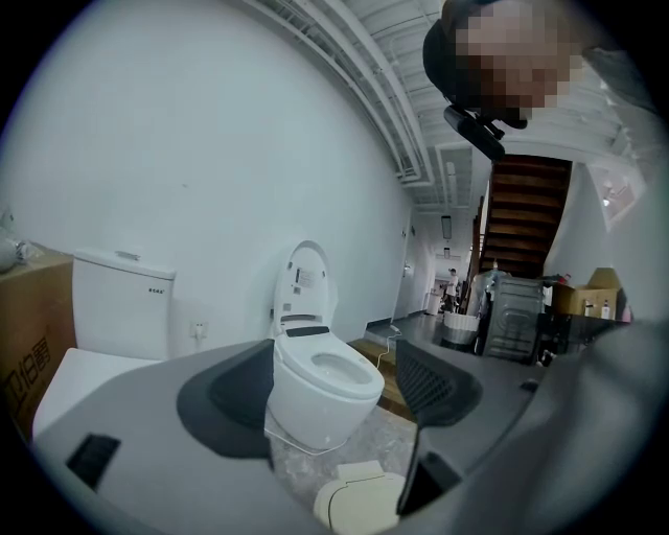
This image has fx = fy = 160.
What is the depth separation between pixel <316, 271> and pixel <464, 325>, the farther of the two, in m?
0.197 m
Camera-to-pixel <285, 387> range, in m?
0.559 m
Please determine whether pixel <366, 214> is closer to the camera than pixel <208, 322>. Answer yes or no.
no
Which one is deeper in the image, pixel <460, 196> or pixel <430, 285>?
pixel <430, 285>
Any idea how far pixel <285, 387> is from pixel <430, 285>, in m?
5.774 m
What's the distance between pixel <316, 271> and pixel <464, 325>, in m?
1.421 m
